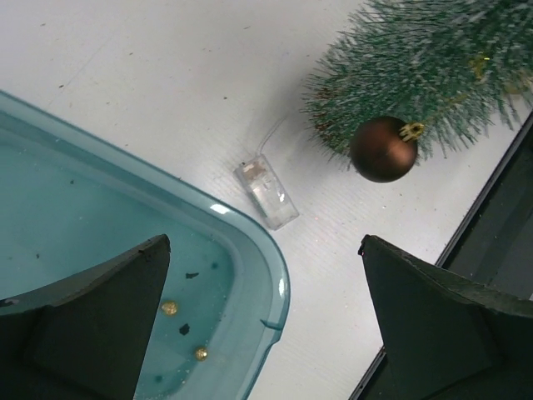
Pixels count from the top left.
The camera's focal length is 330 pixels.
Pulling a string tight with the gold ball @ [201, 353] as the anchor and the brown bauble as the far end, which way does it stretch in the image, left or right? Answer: right
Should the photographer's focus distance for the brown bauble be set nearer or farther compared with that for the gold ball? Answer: nearer
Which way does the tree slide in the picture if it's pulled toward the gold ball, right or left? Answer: left
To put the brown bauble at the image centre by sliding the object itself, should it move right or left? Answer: left
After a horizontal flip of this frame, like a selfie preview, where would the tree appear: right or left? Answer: left
